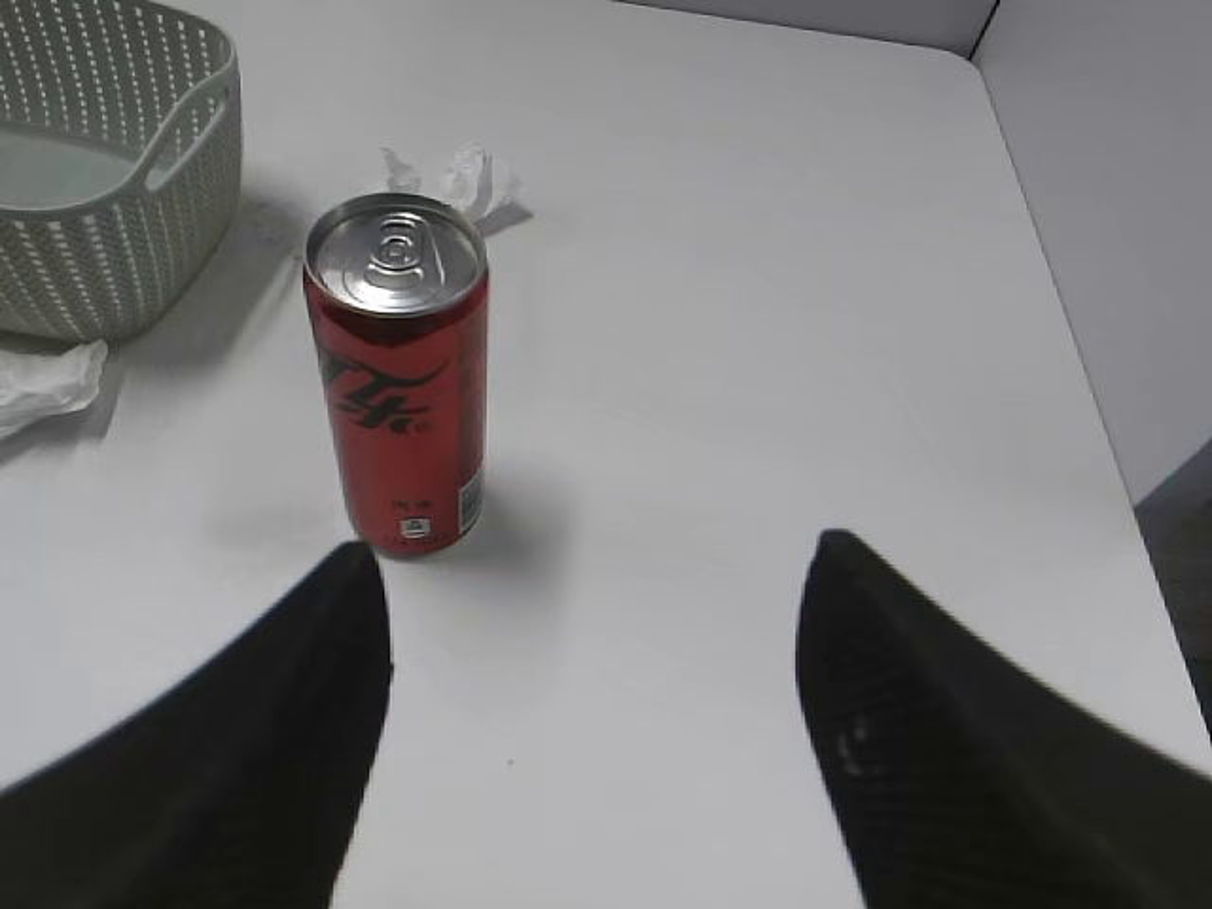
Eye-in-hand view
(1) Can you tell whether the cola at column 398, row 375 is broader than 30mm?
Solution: Yes
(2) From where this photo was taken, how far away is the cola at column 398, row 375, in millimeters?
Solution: Around 290mm.
